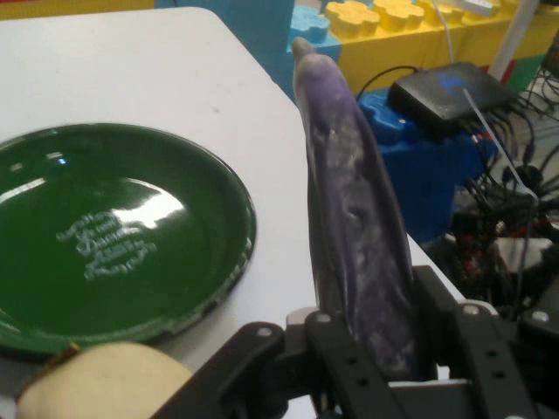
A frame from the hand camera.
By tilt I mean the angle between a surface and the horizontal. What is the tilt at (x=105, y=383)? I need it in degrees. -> 10 degrees
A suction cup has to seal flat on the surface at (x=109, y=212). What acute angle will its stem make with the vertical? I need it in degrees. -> 2 degrees
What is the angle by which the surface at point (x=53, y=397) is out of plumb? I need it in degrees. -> 54 degrees
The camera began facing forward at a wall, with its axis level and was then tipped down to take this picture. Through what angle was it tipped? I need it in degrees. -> 43 degrees
